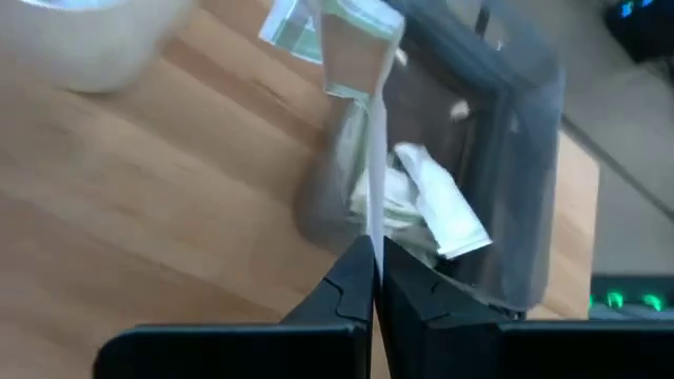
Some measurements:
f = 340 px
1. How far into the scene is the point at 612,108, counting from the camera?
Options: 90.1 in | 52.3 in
90.1 in
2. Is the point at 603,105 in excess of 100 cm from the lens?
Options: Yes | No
Yes
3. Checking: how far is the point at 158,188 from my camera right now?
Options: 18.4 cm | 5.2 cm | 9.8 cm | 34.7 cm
18.4 cm
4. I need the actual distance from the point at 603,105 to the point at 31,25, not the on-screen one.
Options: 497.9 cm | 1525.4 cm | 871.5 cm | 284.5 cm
284.5 cm
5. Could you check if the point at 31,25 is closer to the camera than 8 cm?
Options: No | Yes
No
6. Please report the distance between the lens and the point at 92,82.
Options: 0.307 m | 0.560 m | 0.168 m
0.168 m
